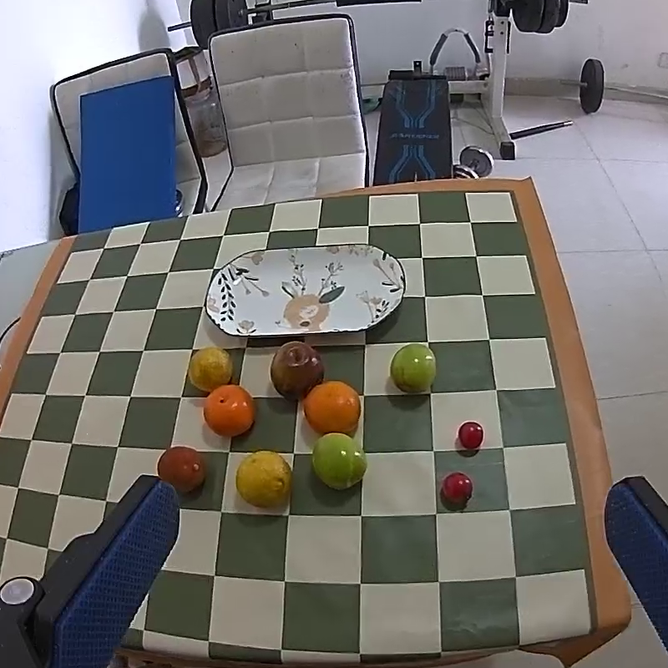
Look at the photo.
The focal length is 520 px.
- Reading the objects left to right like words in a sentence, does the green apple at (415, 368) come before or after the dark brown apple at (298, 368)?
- After
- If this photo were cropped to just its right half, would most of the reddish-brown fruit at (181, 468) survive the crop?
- No
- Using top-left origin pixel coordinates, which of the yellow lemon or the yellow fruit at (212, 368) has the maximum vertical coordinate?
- The yellow lemon
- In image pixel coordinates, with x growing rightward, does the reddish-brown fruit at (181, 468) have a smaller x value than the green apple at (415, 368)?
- Yes
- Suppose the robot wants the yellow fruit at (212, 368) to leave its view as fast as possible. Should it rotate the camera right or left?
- Right
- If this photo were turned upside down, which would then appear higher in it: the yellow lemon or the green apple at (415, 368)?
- The yellow lemon
